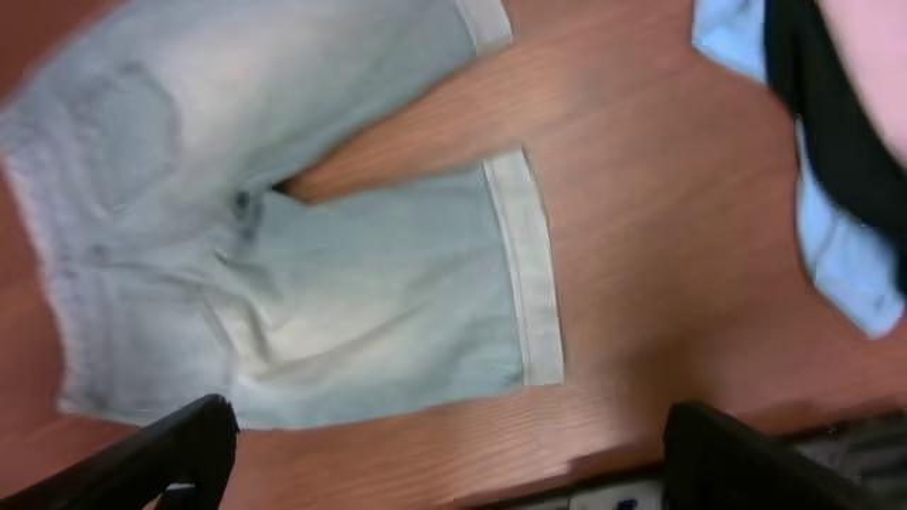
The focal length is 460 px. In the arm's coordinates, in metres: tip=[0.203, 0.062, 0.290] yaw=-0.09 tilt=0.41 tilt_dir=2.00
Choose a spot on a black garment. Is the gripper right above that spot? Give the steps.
Black garment: at (860, 176)
Going straight down, the gripper lands at: (527, 269)
Error right in the image: about 0.226 m
Error up in the image: about 0.073 m
Image right, in the arm's axes = (cos(yaw), sin(yaw)) = (cos(-0.09), sin(-0.09)) = (0.996, -0.090)
Image up, in the arm's axes = (-sin(yaw), cos(yaw)) = (0.090, 0.996)
Move = error right * image right + error up * image up = 0.226 * (0.996, -0.090) + 0.073 * (0.090, 0.996) = (0.232, 0.052) m
Goal = tip + move = (0.203, 0.062) + (0.232, 0.052) = (0.435, 0.114) m
Distance to move = sqrt(0.232^2 + 0.052^2) = 0.238 m
Lined up (within 0.02 m)? 0.238 >= 0.02, so no
